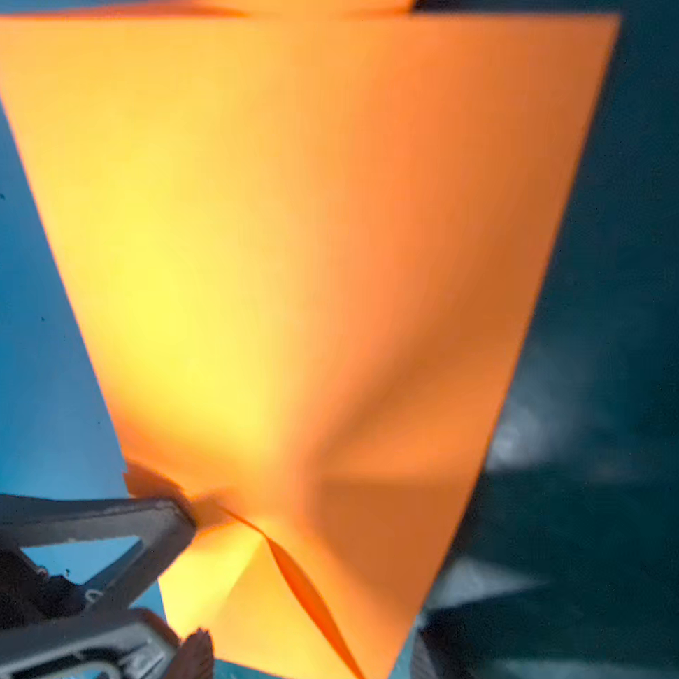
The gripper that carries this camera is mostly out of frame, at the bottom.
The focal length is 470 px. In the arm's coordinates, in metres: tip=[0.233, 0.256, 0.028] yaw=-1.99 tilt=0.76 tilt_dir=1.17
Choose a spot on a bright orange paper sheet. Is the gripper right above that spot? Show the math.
Bright orange paper sheet: pixel (301, 187)
Spot straight below the gripper: (343, 615)
Offset right in the picture: about -0.009 m
Offset up in the picture: about 0.081 m
Picture right, in the arm's axes = (cos(yaw), sin(yaw)) = (cos(-1.99), sin(-1.99)) = (-0.407, -0.913)
Picture up, in the arm's axes = (-sin(yaw), cos(yaw)) = (0.913, -0.407)
Move = offset right * picture right + offset up * picture up = -0.009 * (-0.407, -0.913) + 0.081 * (0.913, -0.407) = (0.078, -0.025) m
Target = tip + move = (0.233, 0.256) + (0.078, -0.025) = (0.311, 0.231) m
Distance to move = sqrt(0.078^2 + (-0.025)^2) = 0.082 m
Lined up (within 0.02 m)? 0.082 >= 0.02, so no
